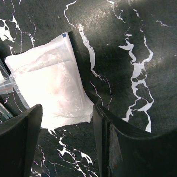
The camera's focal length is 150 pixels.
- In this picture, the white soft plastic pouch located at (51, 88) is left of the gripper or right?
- Left
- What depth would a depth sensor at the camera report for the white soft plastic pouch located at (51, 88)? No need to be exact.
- Roughly 0.17 m
